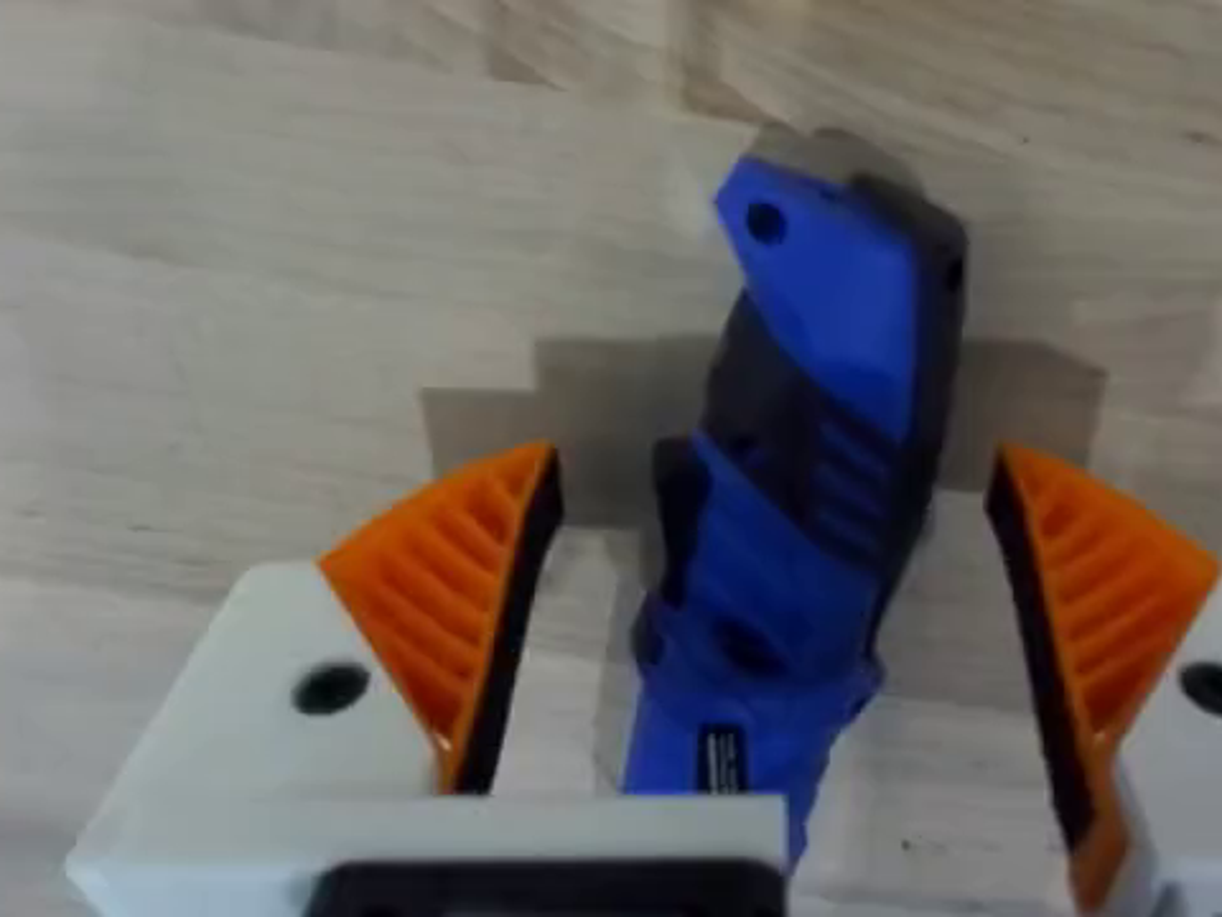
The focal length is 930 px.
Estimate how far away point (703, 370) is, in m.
0.204
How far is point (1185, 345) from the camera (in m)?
0.200
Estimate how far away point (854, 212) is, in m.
0.155
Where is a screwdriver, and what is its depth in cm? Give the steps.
Pixel: (800, 510)
Edges: (653, 465), (922, 530)
Apparent size = √((922 - 653)² + (530 - 465)²) = 277 px
Physical size ≈ 5.6 cm
Distance = focal length × physical size / apparent size = 930 × 5.6 / 277 = 18.8 cm
